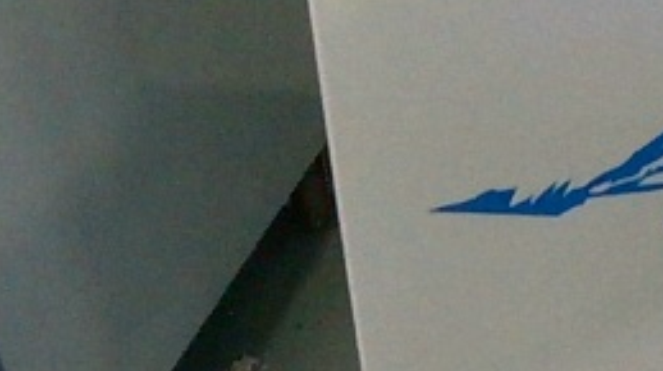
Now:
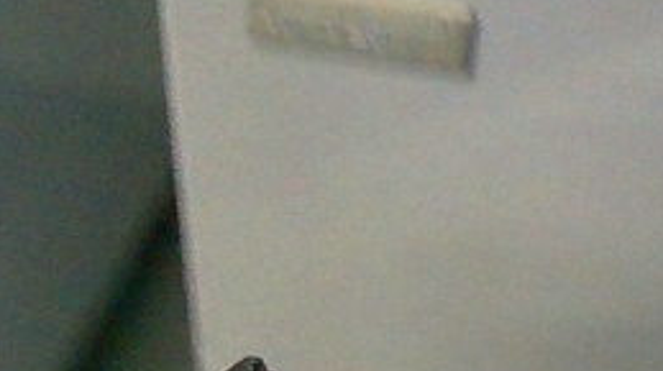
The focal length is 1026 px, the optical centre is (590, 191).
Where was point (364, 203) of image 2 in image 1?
out of view
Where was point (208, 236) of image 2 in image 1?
out of view
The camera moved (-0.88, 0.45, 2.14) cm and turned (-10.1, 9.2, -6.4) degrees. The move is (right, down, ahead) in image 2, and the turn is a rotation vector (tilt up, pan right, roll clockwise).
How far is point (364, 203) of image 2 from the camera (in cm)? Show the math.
Match in image 1: out of view, so can't triangulate
Depth ≈ 37.0 cm
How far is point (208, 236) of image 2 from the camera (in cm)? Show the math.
Match in image 1: out of view, so can't triangulate
Depth ≈ 38.5 cm
